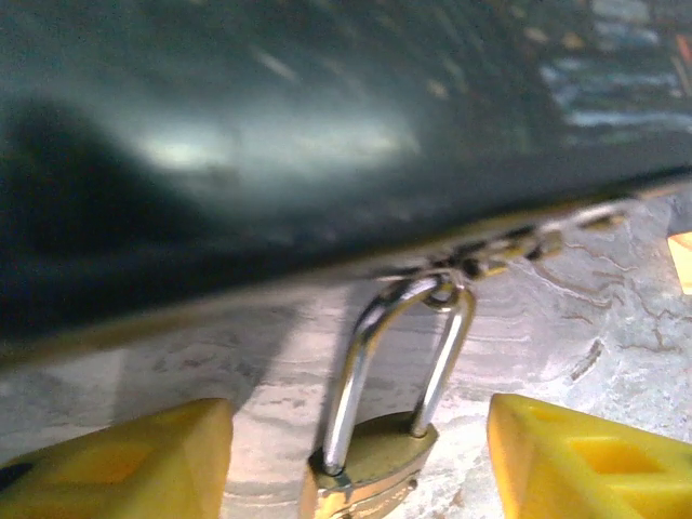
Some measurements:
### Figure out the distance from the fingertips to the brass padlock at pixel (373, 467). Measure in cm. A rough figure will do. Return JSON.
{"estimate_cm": 1}

